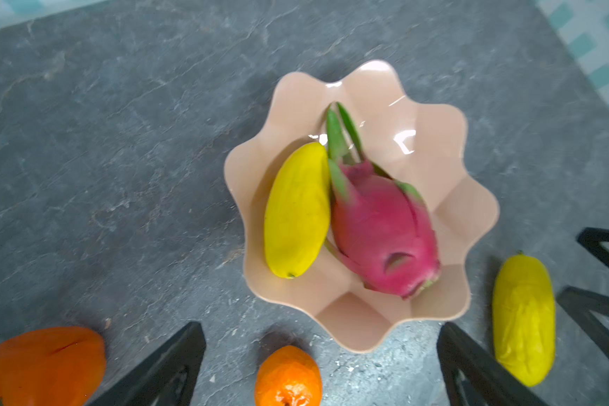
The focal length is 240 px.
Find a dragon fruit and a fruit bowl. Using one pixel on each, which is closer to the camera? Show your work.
Dragon fruit: at (380, 225), depth ~ 18.3 cm
Fruit bowl: at (434, 120), depth ~ 25.7 cm
Comparison: 18.3 < 25.7
Closer: dragon fruit
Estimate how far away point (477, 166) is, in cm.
31.6
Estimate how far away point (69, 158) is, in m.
0.248
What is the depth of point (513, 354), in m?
0.242
